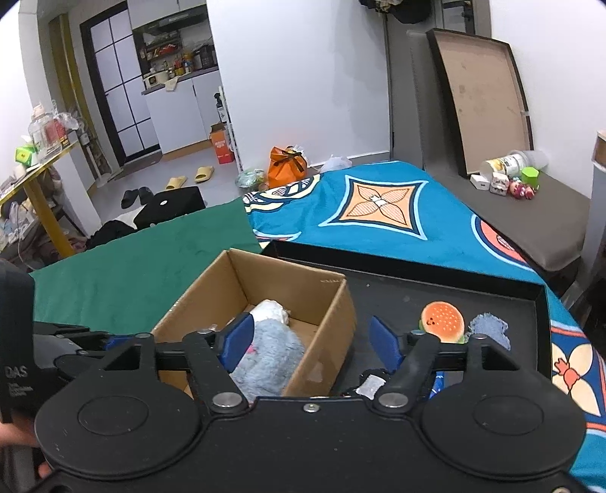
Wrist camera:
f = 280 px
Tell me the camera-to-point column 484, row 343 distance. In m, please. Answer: 0.078 metres
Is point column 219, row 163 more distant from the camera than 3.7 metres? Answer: no
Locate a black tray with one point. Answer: column 492, row 300
